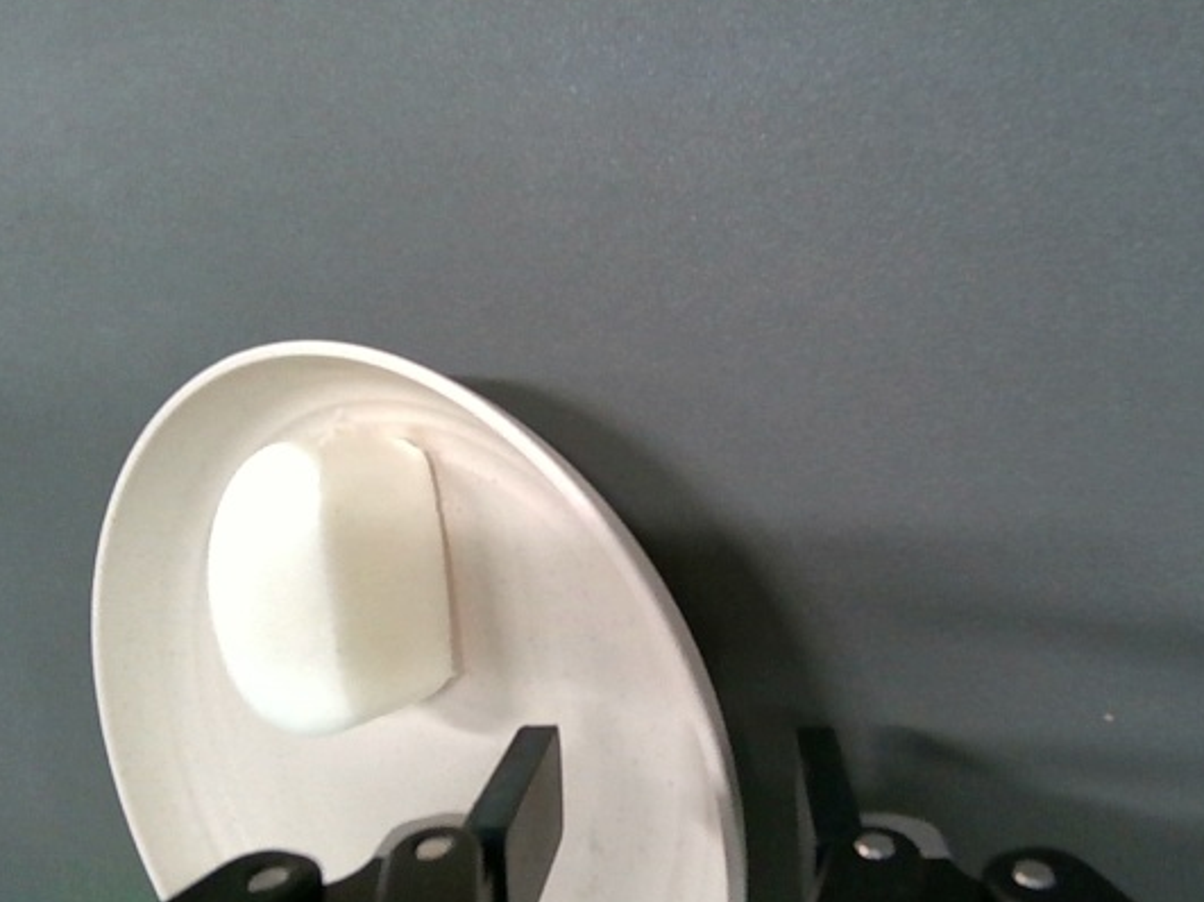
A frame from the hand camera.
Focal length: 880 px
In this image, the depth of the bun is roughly 17.1 centimetres.
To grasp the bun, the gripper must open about 4.9 centimetres.
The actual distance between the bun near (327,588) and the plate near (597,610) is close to 5.3 centimetres.
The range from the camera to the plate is 17.8 centimetres.
